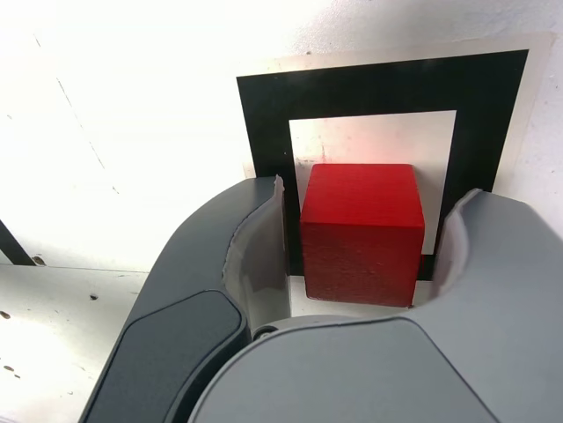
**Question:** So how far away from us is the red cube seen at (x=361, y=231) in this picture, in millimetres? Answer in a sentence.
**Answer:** In camera coordinates, the red cube seen at (x=361, y=231) has a depth of 115 millimetres.

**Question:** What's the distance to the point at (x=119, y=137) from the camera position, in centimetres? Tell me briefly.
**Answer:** The depth of the point at (x=119, y=137) is 15.6 centimetres.

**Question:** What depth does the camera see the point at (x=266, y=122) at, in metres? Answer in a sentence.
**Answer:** The point at (x=266, y=122) appears at a camera distance of 0.139 metres.

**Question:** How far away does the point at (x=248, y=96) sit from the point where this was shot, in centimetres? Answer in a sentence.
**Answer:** From the lens, the point at (x=248, y=96) is about 13.4 centimetres away.

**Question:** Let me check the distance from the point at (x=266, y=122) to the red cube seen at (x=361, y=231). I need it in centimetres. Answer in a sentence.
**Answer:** In the real scene, the point at (x=266, y=122) and the red cube seen at (x=361, y=231) are separated by 5.9 centimetres, point to point.

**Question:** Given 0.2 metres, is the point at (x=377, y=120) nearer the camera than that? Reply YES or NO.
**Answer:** YES

